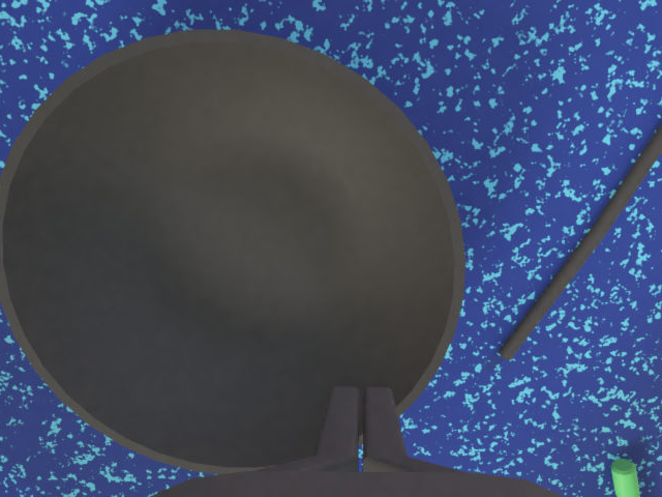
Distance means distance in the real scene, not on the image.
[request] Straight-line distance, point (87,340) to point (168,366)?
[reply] 2.6 cm
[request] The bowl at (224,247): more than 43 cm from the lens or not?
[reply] no
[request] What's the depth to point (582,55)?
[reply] 16.8 cm
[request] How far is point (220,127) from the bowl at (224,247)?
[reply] 3.9 cm
